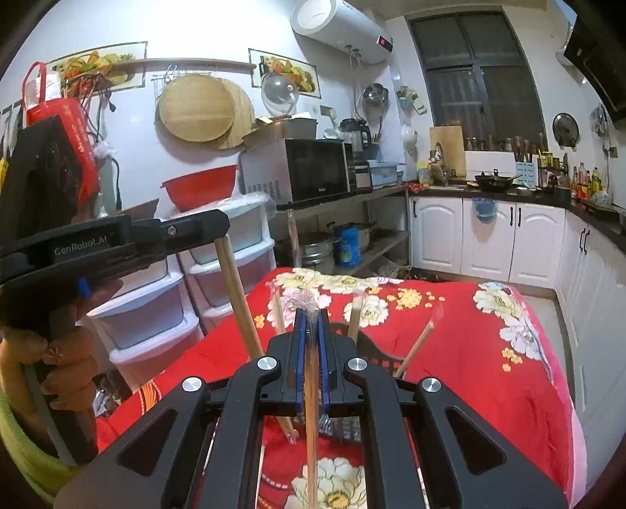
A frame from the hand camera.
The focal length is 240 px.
I'd like the distance from the camera to pixel (160, 284).

~0.608 meters

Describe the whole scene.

A black gripper reaches over a table with a red flowered cloth in a kitchen, with wooden sticks around a slotted holder. Behind it are a microwave on a shelf, plastic drawers and white cabinets under a dark counter. A hand holds another black device at the left.

Distance from camera to the smooth round light-wood stick @ (239, 298): does it exceed 0.36 meters?

No

What is the depth value of pixel (250, 136)?

~0.968 meters

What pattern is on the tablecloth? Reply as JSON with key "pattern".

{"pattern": "floral"}

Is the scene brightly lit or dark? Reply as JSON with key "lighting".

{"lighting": "bright"}

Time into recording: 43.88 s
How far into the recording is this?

It is 43.88 s into the recording.

Could you estimate how far pixel (278, 366) is from the camera?

~0.076 meters

